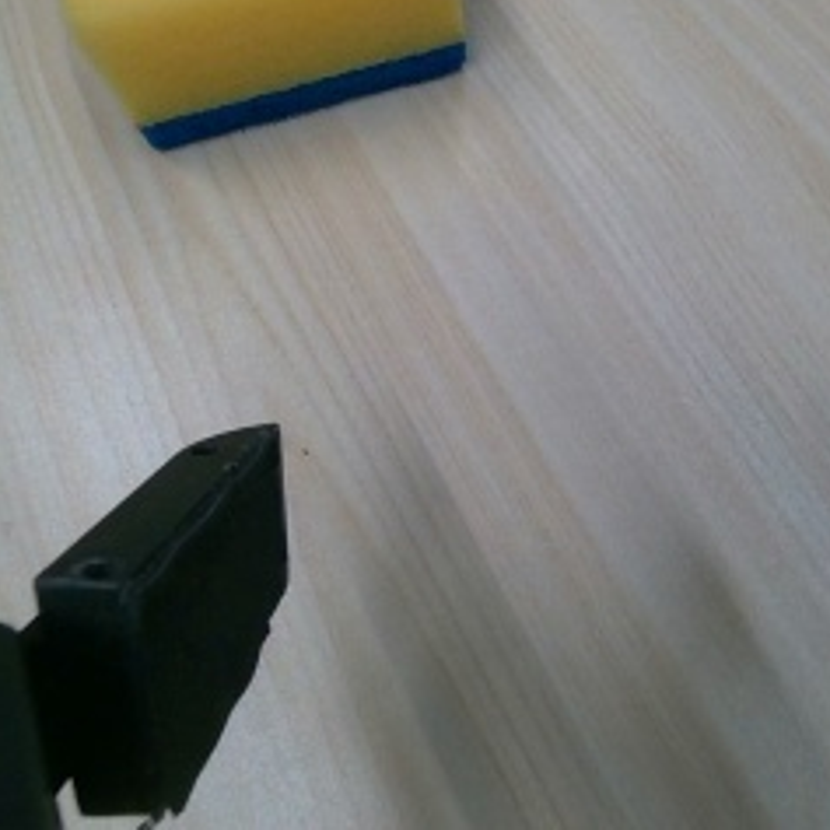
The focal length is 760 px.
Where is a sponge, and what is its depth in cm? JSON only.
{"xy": [218, 61], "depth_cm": 14.1}
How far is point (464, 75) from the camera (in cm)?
16.2
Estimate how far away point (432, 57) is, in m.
0.16
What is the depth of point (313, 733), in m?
0.12
